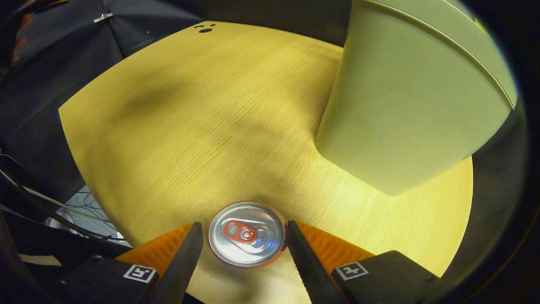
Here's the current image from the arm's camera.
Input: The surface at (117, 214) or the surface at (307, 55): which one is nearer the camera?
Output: the surface at (117, 214)
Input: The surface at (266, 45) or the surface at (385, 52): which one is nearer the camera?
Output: the surface at (385, 52)
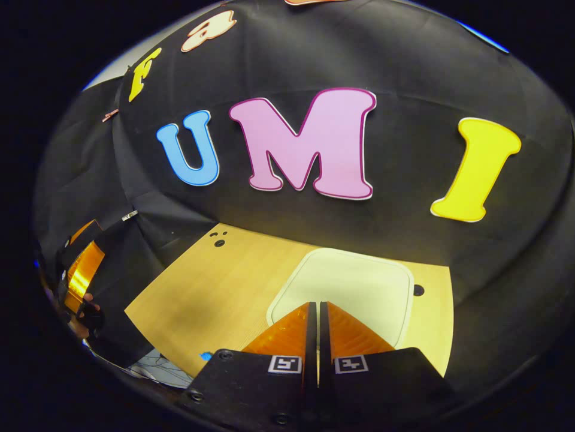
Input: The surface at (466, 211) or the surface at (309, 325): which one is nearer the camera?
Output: the surface at (309, 325)
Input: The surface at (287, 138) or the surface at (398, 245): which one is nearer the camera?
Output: the surface at (287, 138)
